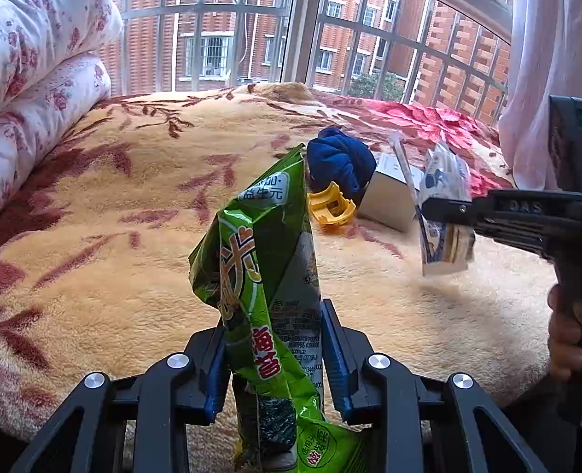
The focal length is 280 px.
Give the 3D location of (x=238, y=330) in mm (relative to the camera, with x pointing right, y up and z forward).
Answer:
(-15, -27, 78)

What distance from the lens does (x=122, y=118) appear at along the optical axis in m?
0.398

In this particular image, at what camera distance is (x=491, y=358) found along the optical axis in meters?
0.167

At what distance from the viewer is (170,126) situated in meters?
0.399

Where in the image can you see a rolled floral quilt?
[2,102]

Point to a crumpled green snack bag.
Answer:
[264, 292]

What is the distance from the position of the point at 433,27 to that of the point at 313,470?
102.4cm

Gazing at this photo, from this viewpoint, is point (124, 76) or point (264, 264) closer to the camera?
point (264, 264)

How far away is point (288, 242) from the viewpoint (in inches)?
3.53

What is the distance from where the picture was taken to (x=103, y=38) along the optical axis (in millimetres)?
384

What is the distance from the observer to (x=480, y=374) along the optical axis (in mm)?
158

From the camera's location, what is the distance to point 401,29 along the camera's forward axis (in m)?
0.636

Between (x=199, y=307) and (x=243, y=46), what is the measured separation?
738 millimetres

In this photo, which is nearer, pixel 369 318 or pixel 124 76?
pixel 369 318

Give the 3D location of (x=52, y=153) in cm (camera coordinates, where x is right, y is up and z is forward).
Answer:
(-35.6, 12.8, 30.0)

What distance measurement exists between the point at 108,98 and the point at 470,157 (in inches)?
34.02

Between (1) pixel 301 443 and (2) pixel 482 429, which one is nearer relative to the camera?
(2) pixel 482 429

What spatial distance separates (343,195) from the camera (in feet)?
1.021

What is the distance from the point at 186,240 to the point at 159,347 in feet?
0.323
